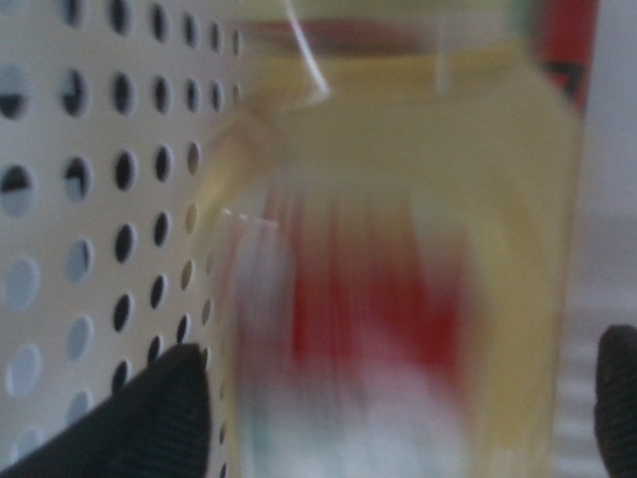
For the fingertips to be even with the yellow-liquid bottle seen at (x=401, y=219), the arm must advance four inches.
